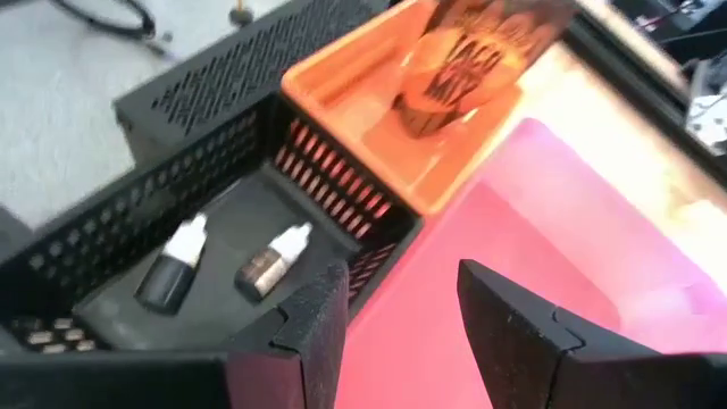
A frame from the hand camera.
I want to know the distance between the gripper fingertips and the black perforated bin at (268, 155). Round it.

around 15 cm

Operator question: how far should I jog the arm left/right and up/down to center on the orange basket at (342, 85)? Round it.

3 cm to the left; 5 cm up

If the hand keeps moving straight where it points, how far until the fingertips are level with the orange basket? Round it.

around 18 cm

